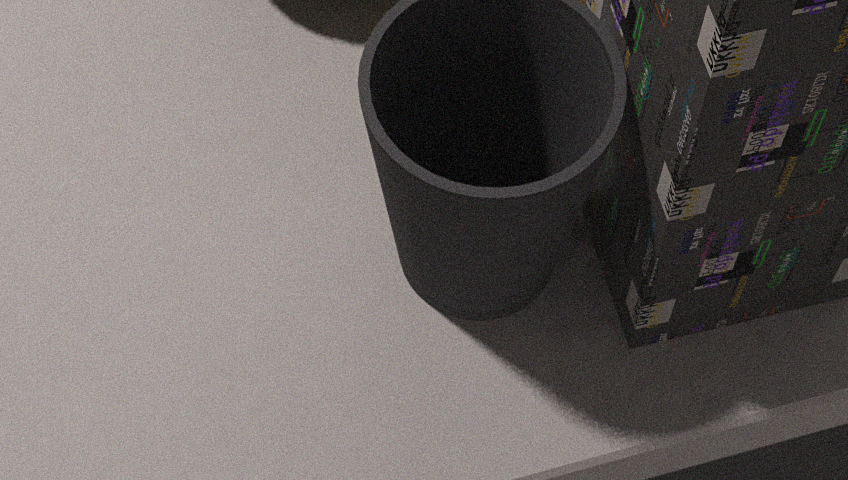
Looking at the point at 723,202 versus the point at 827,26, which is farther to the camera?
the point at 723,202

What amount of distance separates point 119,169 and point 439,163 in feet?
0.334

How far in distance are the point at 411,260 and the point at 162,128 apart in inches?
4.07

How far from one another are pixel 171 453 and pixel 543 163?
137mm

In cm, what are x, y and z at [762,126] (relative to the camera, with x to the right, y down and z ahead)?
(7.9, -2.7, 38.9)

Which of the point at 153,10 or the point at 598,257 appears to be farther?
the point at 153,10

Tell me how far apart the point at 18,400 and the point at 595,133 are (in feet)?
0.606

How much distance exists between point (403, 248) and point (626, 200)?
0.214ft

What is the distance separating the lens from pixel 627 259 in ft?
1.543

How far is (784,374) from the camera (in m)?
0.490

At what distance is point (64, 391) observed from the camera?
1.590 feet

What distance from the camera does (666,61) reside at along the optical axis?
392mm

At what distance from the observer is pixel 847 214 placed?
0.446 metres

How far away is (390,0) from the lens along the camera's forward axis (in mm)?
550

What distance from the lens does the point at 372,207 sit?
1.687 feet

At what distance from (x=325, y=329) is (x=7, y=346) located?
0.094m

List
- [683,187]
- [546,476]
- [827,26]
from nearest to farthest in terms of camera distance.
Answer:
[827,26] → [683,187] → [546,476]

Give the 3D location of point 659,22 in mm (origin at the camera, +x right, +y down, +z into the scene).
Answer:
(55, -51, 390)

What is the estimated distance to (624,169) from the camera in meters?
0.451

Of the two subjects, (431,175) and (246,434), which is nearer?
(431,175)

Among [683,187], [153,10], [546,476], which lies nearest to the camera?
[683,187]

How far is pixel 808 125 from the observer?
39.4 centimetres

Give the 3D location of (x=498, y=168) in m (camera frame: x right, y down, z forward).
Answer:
(0.023, -0.022, 0.506)
